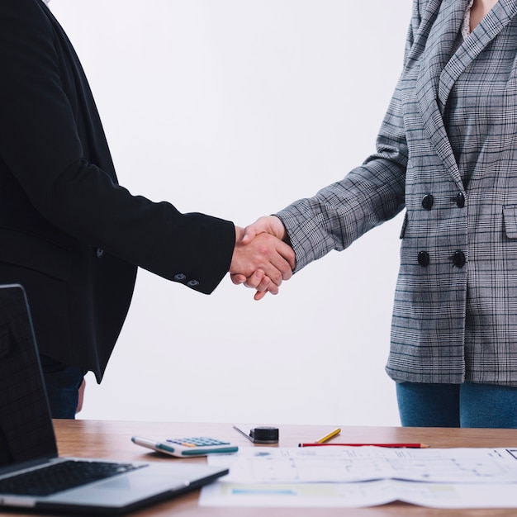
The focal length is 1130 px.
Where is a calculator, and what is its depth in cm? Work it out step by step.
Position in the image: (187, 446)
Opposite edges: (131, 440), (238, 448)
Size in pixels = √((238 - 131)² + (448 - 440)²) = 107 px
Real size ≈ 13.8 cm
Depth = focal length × real size / size in pixels = 1130 × 13.8 / 107 = 145.7 cm
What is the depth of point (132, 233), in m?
1.90
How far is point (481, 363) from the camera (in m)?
1.85
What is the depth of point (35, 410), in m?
1.41
